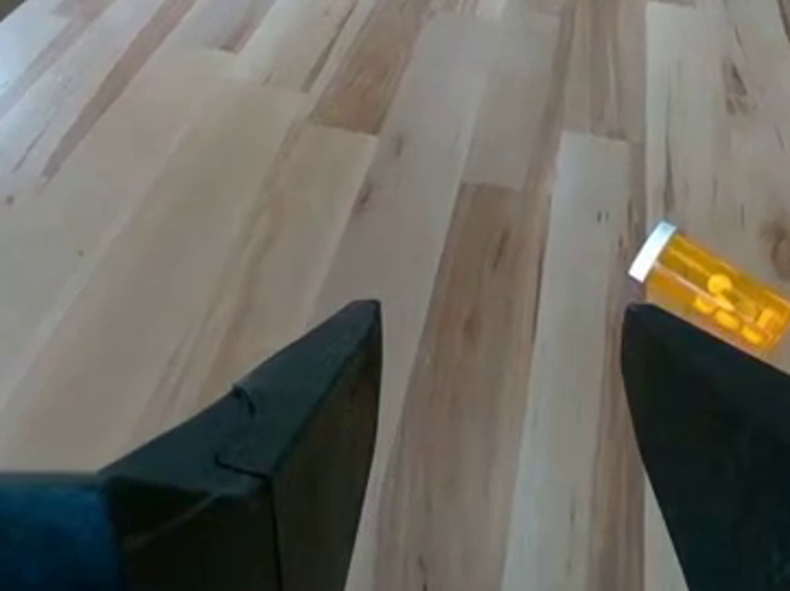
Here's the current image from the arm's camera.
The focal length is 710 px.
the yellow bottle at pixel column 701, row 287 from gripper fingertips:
8.1 inches
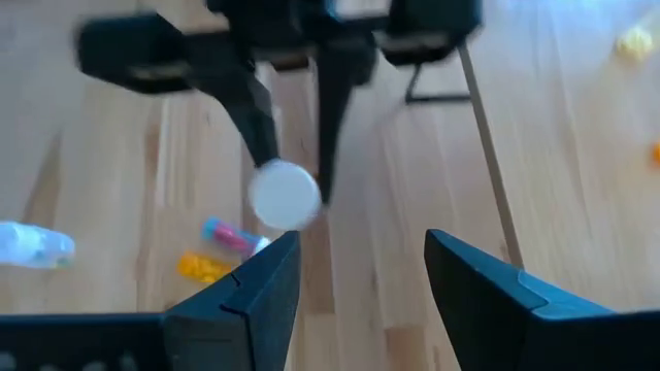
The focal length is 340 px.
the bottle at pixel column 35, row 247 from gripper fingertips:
12.1 inches
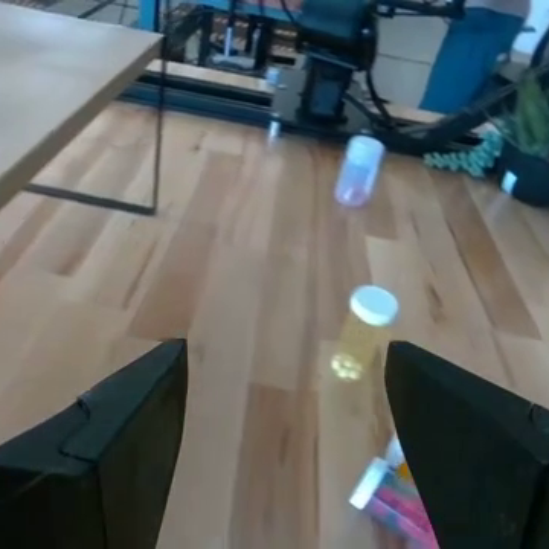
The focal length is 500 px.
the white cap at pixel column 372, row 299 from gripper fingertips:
7.5 inches
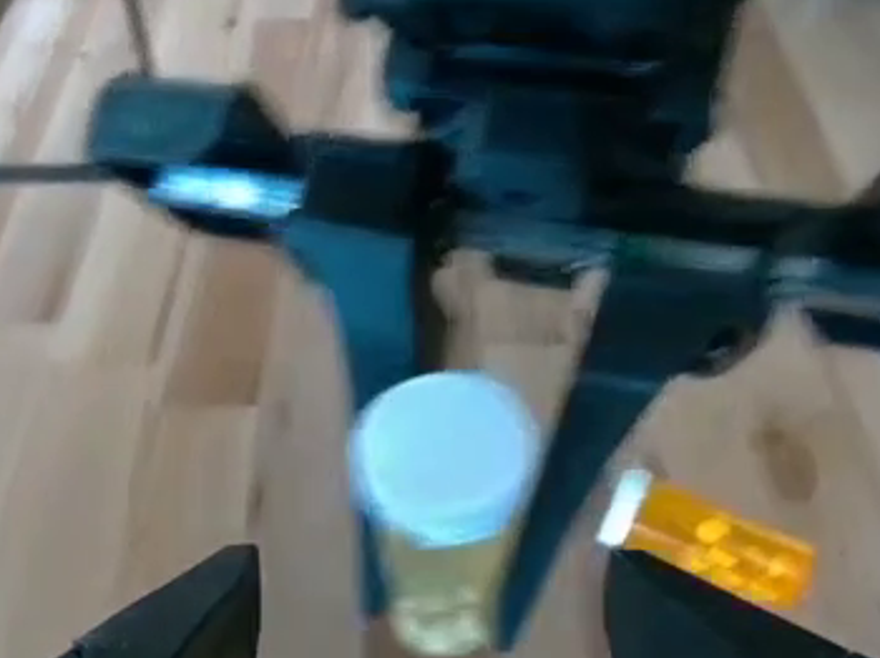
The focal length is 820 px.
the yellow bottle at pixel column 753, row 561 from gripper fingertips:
7.6 inches
